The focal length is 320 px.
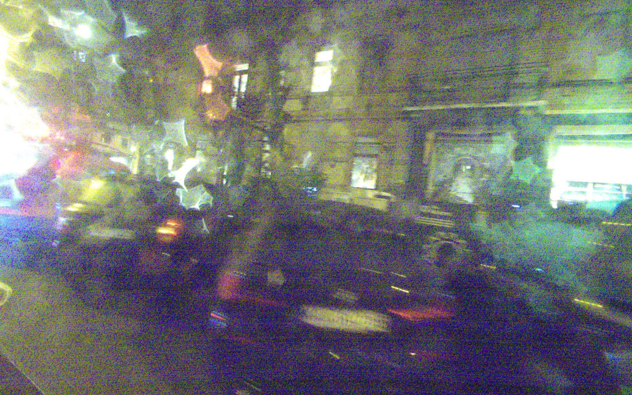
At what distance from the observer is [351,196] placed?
8.08 m

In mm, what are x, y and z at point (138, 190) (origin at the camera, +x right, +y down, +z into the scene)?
(-2200, -183, 3989)

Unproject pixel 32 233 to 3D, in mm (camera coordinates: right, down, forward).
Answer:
(-4520, 408, 5152)

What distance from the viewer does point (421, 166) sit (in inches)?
434

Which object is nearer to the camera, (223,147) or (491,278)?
(491,278)

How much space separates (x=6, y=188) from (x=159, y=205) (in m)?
3.05

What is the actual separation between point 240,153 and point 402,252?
11476mm

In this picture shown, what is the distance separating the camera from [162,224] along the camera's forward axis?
3913mm

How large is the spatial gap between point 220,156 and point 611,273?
52.2 feet

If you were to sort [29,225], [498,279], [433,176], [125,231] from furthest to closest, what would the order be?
[433,176]
[29,225]
[125,231]
[498,279]

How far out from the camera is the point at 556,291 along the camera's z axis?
2.49m

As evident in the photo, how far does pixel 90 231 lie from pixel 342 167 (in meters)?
9.77

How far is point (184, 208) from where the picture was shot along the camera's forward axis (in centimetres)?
423

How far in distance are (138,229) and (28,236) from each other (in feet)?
8.63

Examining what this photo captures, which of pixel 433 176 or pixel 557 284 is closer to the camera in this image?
pixel 557 284

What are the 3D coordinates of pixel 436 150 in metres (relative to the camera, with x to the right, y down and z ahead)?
(4.18, -1.87, 11.34)

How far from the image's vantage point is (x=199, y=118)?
15764 millimetres

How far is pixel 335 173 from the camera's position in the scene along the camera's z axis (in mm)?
12863

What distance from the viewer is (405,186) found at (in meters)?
11.4

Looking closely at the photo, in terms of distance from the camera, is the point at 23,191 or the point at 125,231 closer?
the point at 125,231

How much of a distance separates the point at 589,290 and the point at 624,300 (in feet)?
0.64

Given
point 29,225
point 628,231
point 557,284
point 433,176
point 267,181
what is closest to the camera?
point 628,231

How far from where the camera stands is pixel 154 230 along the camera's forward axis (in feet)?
12.7
